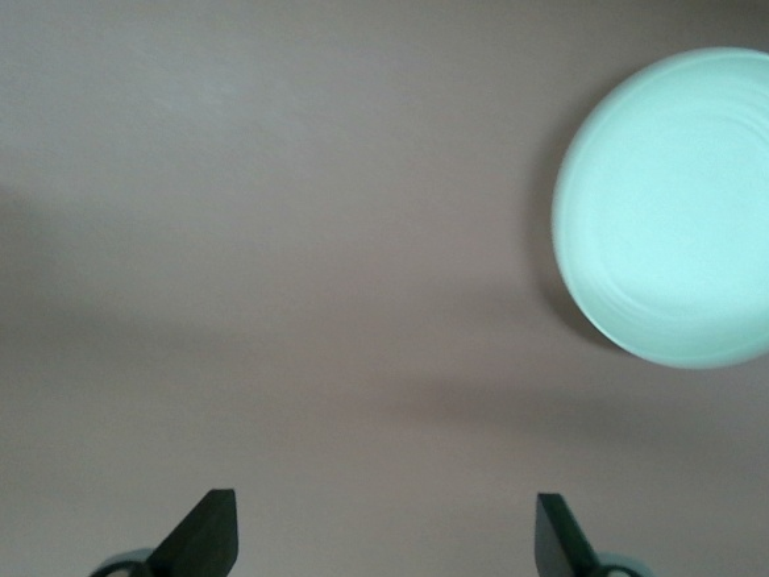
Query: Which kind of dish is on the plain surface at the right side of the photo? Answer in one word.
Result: Plate
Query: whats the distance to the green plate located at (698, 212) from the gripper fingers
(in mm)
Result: 348 mm.
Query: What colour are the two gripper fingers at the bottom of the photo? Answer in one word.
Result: Black
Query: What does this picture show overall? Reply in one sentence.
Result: A pale mint-green plate sits on a plain greyish surface at the right, with two dark gripper fingers at the bottom edge.
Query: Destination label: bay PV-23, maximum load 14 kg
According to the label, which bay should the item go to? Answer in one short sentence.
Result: The item should go to bay PV-23.
